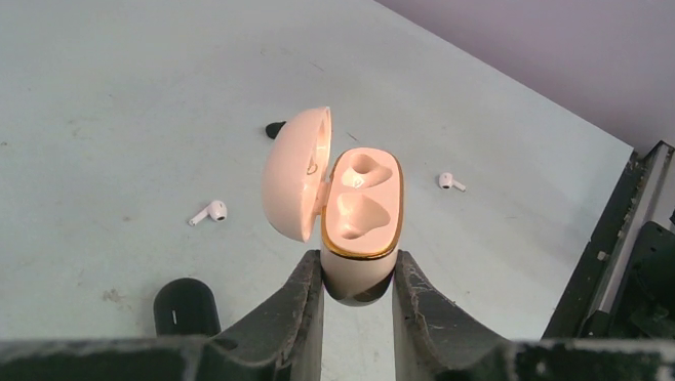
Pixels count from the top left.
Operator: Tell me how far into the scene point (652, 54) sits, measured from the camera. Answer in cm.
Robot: 57.1 centimeters
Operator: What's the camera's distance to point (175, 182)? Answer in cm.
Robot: 40.3 centimeters
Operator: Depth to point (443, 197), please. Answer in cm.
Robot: 45.3 centimeters
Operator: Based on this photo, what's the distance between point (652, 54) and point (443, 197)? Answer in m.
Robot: 0.390 meters
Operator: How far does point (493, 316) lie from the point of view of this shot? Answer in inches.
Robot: 14.2 inches
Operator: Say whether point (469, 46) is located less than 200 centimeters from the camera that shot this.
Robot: Yes
